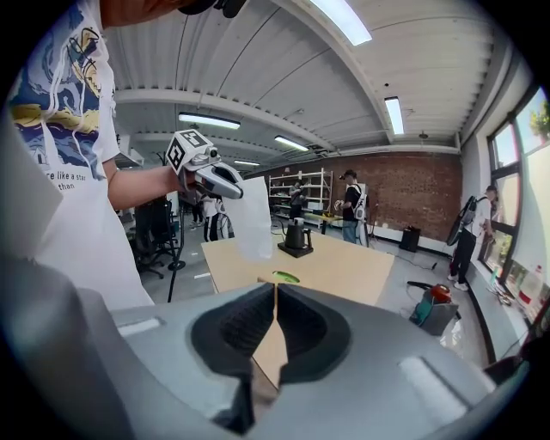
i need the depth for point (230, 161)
It's about 203.3 in away.

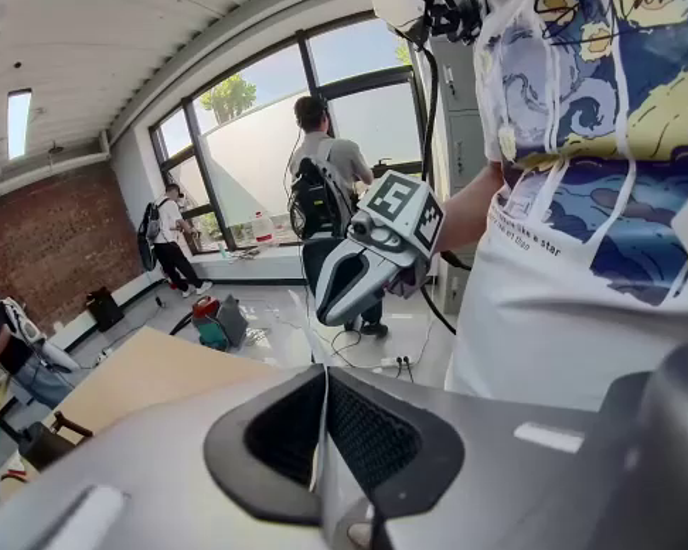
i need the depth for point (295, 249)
It's about 93.4 in away.

